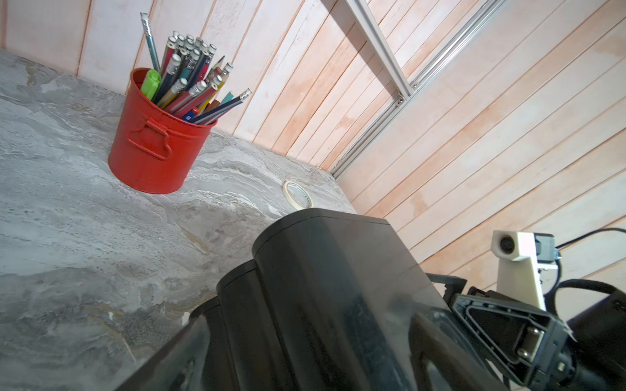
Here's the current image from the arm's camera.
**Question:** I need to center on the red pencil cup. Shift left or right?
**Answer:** Left, I think.

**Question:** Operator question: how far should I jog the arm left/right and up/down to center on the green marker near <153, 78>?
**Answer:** 15 centimetres left and 9 centimetres up to line up with the green marker near <153, 78>.

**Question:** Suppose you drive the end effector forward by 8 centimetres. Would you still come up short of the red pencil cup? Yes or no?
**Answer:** Yes.

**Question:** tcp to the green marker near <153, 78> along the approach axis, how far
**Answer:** 18 centimetres along the approach axis.

